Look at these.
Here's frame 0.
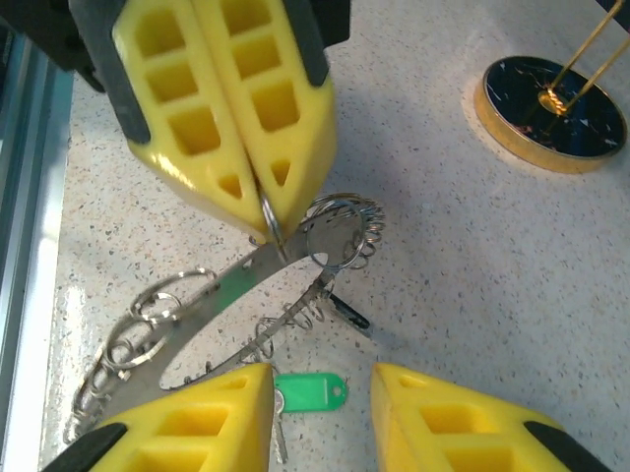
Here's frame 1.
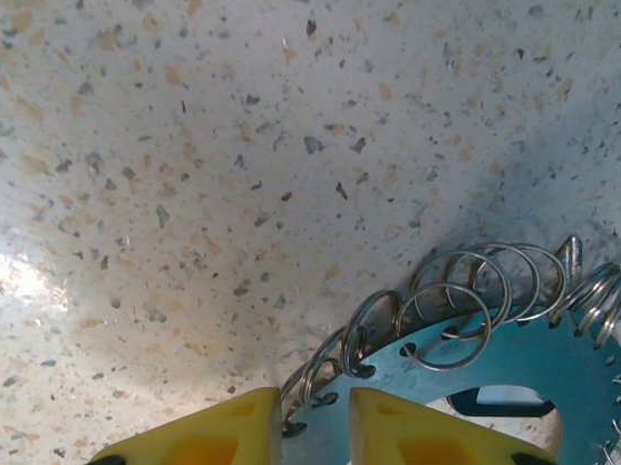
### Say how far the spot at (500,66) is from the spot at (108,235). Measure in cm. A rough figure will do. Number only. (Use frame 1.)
9

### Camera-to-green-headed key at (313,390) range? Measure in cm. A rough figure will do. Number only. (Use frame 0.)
24

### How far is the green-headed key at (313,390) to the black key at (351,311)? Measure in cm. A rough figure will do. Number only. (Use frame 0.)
6

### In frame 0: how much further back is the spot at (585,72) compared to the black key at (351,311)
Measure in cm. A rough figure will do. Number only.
20

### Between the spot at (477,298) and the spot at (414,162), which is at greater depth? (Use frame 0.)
spot at (414,162)

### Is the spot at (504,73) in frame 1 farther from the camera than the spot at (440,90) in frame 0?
No.

